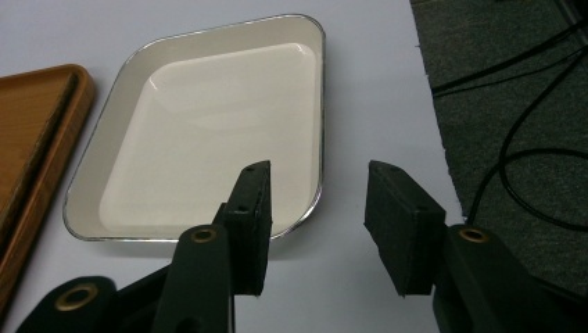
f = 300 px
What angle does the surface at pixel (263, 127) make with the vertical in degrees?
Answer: 89°.
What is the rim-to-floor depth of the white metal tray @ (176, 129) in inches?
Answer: 0.6 inches.
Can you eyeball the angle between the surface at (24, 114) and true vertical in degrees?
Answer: 89°.
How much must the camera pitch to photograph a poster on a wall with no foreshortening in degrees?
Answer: 60°.
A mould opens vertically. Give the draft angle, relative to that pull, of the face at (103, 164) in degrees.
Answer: 23°.
